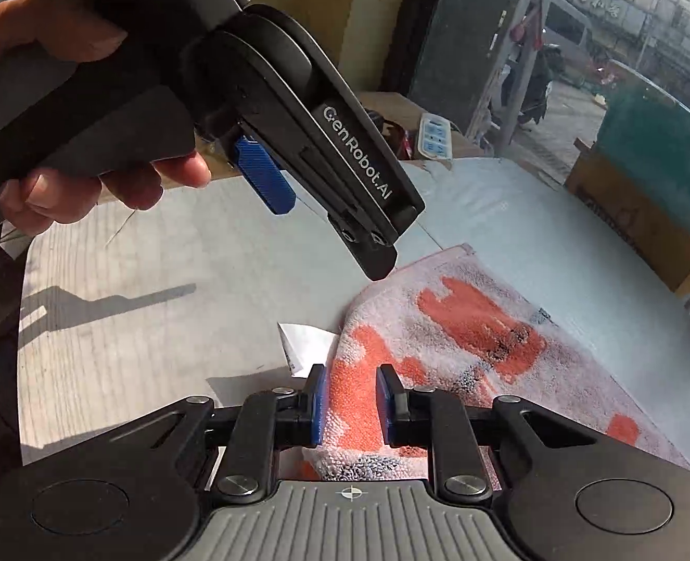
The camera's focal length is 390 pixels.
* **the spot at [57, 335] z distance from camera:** 205 millimetres
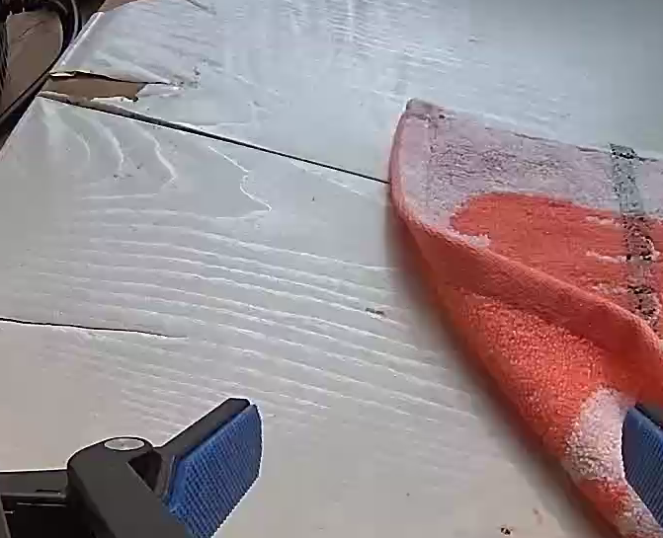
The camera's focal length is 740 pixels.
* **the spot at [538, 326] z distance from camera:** 238 millimetres
